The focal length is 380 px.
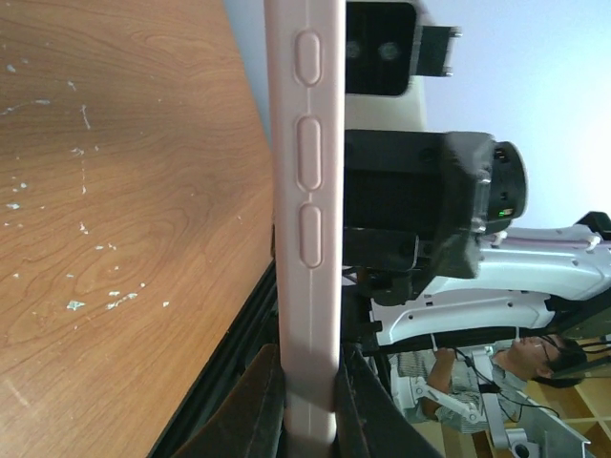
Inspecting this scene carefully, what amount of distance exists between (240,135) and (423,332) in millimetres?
389

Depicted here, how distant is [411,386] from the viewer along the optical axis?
1.437m

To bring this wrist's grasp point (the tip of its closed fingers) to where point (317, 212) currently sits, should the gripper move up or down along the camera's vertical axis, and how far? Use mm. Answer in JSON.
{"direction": "up", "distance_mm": 38}

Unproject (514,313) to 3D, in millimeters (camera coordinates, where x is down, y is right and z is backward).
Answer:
(91, 231, -405)

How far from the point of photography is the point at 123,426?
259 mm

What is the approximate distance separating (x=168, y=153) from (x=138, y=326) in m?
0.181

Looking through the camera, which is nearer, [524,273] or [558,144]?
[524,273]

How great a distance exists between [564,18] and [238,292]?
65.3cm

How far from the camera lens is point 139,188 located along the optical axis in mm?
330

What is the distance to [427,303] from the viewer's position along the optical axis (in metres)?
0.432

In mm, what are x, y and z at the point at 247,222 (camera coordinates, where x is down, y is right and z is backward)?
(-11, -79, -541)

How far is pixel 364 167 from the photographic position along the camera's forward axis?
17.7 centimetres

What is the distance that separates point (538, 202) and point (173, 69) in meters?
0.661

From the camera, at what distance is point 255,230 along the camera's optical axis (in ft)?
1.833

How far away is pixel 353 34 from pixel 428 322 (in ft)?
1.118

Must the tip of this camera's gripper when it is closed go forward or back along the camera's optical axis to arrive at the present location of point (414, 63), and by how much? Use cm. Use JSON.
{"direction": "forward", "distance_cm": 8.2}

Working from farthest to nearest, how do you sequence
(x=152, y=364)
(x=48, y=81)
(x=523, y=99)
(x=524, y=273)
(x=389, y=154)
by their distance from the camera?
(x=523, y=99) > (x=524, y=273) > (x=152, y=364) > (x=48, y=81) > (x=389, y=154)

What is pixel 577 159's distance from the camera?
0.653 metres

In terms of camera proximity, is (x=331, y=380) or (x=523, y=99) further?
(x=523, y=99)

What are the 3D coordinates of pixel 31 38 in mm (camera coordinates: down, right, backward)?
(-132, -187, -254)

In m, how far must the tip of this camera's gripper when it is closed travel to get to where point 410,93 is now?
0.147

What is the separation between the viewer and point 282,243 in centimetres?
6.5

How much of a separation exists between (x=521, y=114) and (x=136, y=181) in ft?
2.084

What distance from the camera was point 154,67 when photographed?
15.41 inches

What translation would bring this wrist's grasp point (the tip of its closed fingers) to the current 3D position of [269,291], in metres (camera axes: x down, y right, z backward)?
(0.057, -0.050, -0.464)

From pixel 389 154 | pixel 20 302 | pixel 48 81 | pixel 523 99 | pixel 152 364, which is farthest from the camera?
pixel 523 99

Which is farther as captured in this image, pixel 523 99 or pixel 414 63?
pixel 523 99
